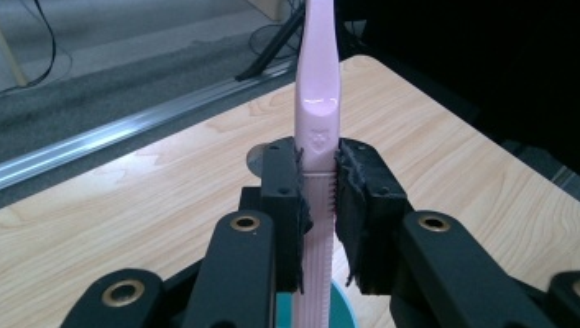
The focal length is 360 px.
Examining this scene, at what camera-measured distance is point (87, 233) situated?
0.942 ft

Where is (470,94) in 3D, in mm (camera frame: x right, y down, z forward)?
(445, -172, 886)

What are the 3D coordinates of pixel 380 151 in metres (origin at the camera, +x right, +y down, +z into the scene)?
(0.103, -0.014, 0.409)

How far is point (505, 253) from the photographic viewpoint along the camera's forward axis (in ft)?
1.14

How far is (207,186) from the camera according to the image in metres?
0.34

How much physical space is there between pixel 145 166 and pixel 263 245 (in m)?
0.31

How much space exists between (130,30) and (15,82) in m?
0.54

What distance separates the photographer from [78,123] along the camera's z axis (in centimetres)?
118.4

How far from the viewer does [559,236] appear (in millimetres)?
373

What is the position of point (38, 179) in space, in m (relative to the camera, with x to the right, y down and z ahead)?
(-0.718, 0.044, 0.993)

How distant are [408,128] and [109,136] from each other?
3.227ft

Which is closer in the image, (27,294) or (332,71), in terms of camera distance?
(332,71)

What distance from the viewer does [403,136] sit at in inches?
17.05

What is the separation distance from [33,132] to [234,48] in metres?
0.88

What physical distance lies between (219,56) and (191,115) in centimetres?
43.9

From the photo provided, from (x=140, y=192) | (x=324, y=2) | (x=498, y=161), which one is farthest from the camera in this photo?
(x=498, y=161)

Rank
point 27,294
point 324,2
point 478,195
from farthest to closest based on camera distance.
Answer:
point 478,195 → point 27,294 → point 324,2

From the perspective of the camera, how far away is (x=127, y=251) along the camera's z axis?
28.3cm

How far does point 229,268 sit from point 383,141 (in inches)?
15.06

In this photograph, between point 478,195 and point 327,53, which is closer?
point 327,53

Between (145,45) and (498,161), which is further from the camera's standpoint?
(145,45)

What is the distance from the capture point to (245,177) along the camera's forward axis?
0.35 m

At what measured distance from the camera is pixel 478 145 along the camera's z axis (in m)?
0.45
